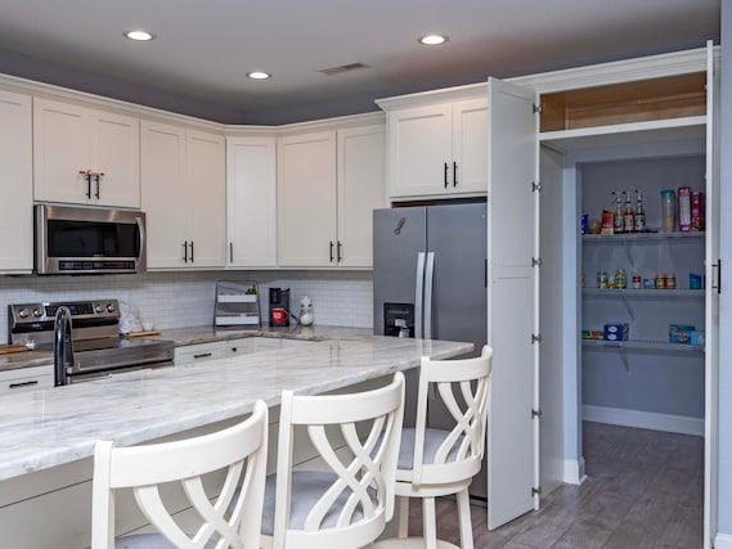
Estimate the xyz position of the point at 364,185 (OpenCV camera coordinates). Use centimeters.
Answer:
(-1, -61, 469)

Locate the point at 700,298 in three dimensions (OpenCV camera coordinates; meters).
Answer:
(2.63, 0.19, 5.42)

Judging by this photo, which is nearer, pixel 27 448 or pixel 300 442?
pixel 27 448

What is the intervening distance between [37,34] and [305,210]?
2040 millimetres

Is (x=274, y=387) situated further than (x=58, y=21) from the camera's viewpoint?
No

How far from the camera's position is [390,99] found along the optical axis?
423 cm

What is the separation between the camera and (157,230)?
4.47 m

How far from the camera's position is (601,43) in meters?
4.01

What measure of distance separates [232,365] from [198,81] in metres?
3.00

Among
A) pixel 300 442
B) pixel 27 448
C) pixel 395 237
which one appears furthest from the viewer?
pixel 395 237

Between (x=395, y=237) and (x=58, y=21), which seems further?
(x=395, y=237)

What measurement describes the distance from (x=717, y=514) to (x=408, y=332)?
1794 millimetres

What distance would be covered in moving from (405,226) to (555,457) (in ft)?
5.54

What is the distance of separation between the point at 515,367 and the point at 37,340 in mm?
2779

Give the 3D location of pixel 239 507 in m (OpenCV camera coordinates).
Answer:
(-0.27, 0.50, 1.45)

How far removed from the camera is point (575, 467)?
431 centimetres

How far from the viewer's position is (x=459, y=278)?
3.84 meters

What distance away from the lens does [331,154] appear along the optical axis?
4823 mm

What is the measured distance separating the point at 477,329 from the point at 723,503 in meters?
1.41

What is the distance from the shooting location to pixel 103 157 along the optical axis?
13.5 feet

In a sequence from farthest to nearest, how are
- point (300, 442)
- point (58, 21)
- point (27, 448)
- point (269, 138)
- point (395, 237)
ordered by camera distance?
point (269, 138) → point (395, 237) → point (58, 21) → point (300, 442) → point (27, 448)

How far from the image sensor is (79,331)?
4.21m

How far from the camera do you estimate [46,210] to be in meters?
3.73
